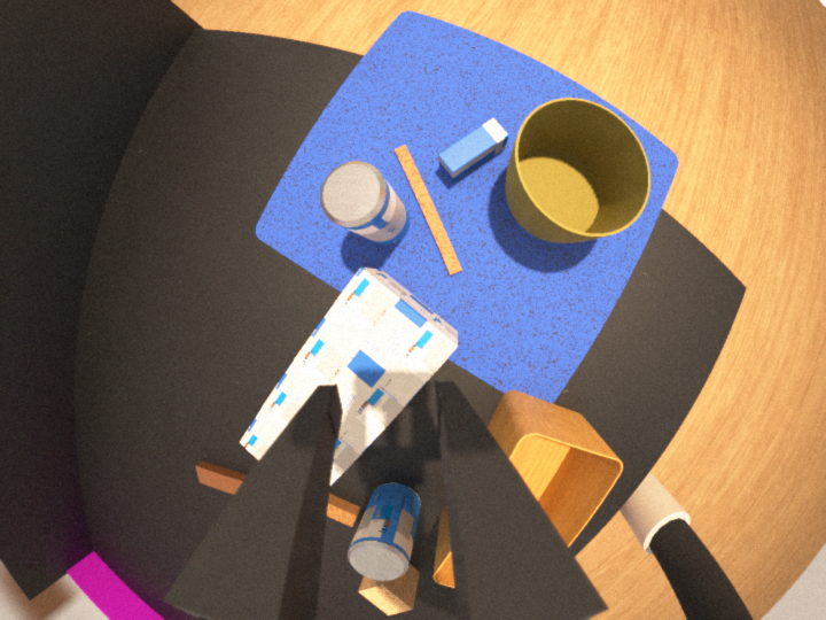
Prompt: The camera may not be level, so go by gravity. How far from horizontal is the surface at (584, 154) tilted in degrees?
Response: 82 deg

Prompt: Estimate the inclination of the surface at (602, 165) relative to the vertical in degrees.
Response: 5 deg

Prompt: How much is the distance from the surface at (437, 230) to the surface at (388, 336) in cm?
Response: 13.6 centimetres

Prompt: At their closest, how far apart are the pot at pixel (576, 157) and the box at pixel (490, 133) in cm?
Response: 1.5 centimetres

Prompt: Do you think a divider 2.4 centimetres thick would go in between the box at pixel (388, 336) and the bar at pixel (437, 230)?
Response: yes

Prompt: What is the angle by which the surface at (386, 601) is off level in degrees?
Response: 0 deg

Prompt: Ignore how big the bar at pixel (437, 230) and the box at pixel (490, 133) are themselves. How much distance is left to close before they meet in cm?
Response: 2.5 centimetres

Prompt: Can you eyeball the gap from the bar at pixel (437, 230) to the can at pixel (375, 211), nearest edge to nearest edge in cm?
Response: 1.5 centimetres

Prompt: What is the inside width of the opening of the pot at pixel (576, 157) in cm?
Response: 12.3 centimetres

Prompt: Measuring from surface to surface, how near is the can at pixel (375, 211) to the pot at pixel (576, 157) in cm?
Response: 10.3 centimetres

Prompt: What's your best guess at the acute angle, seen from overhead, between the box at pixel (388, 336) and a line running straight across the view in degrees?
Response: 51 deg

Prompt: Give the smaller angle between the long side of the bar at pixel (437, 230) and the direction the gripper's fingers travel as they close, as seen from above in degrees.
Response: 69 deg

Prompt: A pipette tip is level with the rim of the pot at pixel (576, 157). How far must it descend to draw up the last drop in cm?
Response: 10.4 centimetres

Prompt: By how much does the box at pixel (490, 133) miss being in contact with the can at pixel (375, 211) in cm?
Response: 5.9 centimetres

